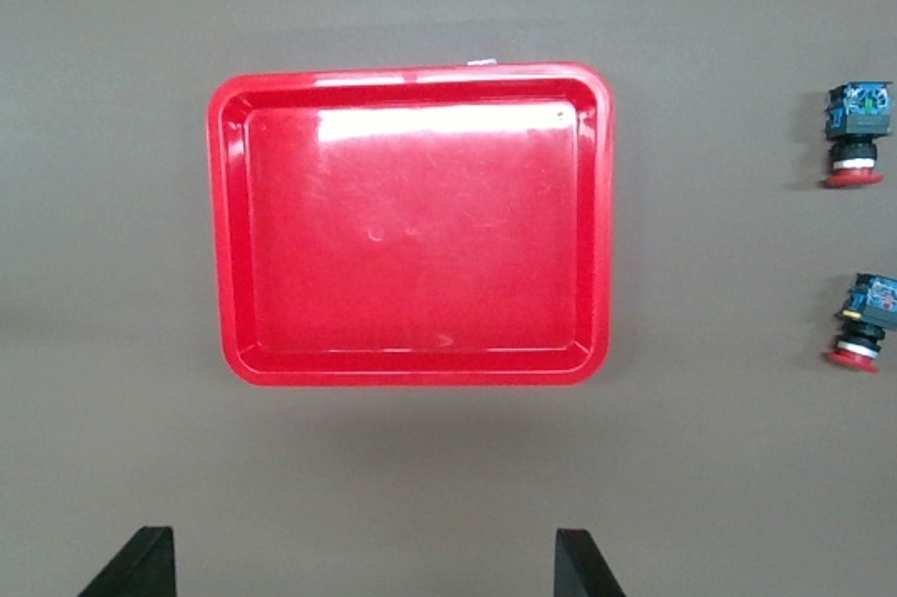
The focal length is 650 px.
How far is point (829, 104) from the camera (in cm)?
52.9
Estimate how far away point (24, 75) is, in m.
0.576
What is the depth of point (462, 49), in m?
0.545
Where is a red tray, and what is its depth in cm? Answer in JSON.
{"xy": [410, 217], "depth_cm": 57.4}
